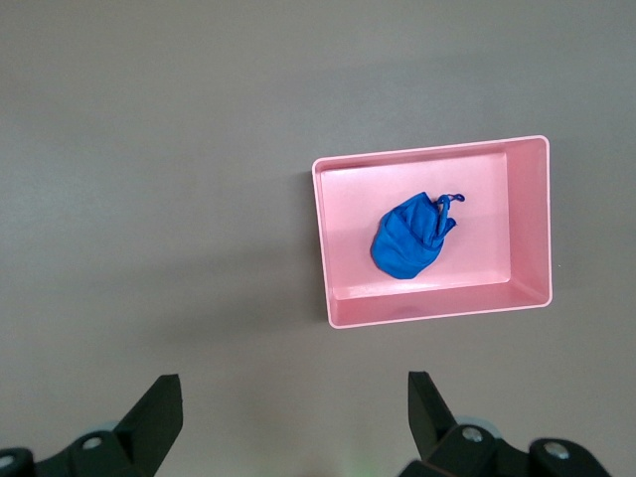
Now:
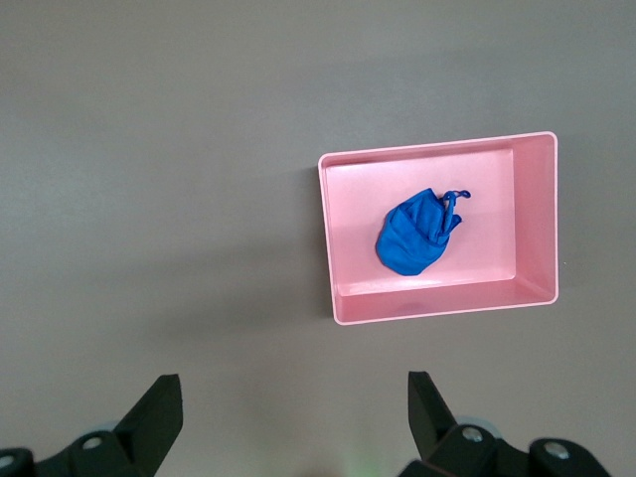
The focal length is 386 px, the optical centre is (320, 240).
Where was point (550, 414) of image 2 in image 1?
[546, 417]
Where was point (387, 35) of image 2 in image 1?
[380, 40]
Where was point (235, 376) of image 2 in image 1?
[231, 380]
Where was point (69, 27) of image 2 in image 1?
[65, 34]
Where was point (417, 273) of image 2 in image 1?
[412, 277]
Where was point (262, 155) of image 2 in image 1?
[257, 160]
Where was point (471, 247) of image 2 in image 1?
[466, 251]
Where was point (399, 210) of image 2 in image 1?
[394, 213]
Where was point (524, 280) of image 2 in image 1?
[518, 283]
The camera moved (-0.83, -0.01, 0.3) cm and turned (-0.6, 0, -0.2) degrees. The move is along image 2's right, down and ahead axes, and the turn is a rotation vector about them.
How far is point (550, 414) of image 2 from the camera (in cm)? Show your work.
Match in image 1: (546, 417)
Lens distortion: small
With the camera's turn undone = (546, 417) rotated by (0.6, 0, 0.2) degrees = (544, 413)
Disparity in x = 544 - 550 = -6 px, too small to triangulate
Estimated depth ~ 68.1 cm
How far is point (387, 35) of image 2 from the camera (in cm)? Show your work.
Match in image 1: (380, 40)
Lens distortion: small
With the camera's turn undone = (380, 40) rotated by (0.6, 0, 0.2) degrees = (381, 35)
Disparity in x = 381 - 387 = -6 px, too small to triangulate
Estimated depth ~ 58.1 cm
